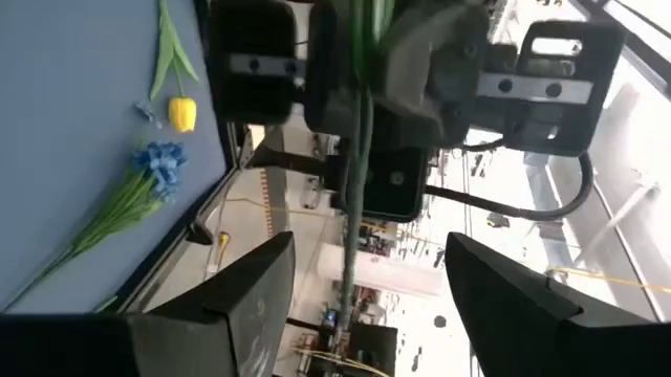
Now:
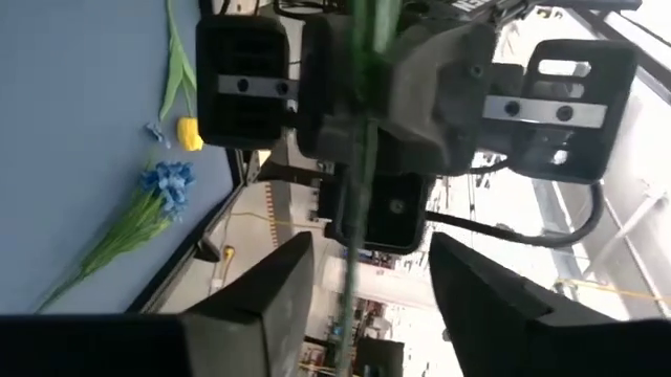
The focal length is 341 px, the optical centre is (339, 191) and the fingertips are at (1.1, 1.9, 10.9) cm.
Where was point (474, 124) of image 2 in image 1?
[468, 100]
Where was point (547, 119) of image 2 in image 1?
[538, 96]
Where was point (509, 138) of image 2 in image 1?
[502, 116]
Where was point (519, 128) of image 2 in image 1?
[512, 106]
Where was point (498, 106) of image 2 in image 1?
[492, 84]
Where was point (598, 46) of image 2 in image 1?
[586, 26]
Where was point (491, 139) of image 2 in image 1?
[485, 117]
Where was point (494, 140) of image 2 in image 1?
[488, 118]
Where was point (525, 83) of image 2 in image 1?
[519, 62]
